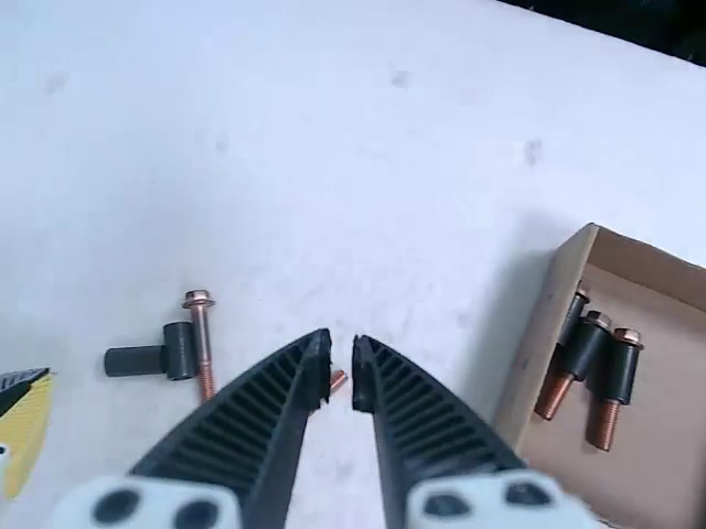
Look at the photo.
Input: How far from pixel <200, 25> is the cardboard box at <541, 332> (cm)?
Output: Around 33.1cm.
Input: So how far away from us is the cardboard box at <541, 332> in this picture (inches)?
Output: The camera is 11.5in from the cardboard box at <541, 332>.
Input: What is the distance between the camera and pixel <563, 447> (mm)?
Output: 304mm, roughly.
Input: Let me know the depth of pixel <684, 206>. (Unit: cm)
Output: It's roughly 34.8cm from the lens.
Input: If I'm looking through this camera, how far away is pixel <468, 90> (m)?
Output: Around 0.367m.
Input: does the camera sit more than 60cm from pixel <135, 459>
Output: No
